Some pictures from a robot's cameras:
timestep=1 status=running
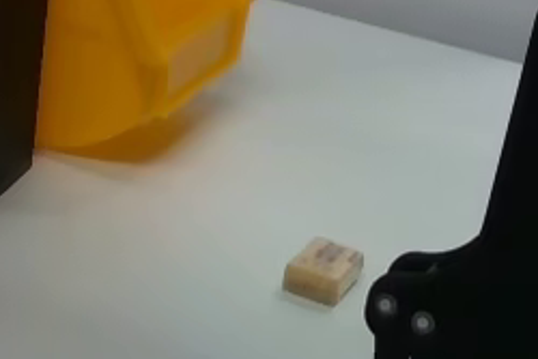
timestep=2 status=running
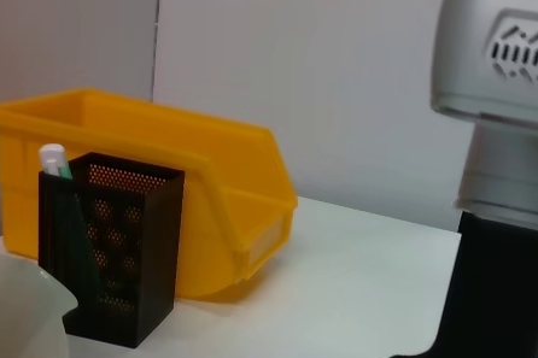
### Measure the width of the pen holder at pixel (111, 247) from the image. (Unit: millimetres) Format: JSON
{"value_mm": 95}

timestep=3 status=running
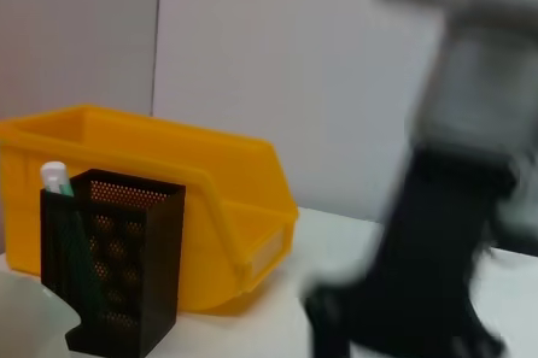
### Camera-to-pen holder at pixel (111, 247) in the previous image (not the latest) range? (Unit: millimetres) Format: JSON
{"value_mm": 470}

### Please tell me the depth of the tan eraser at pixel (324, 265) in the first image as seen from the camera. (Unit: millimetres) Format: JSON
{"value_mm": 500}

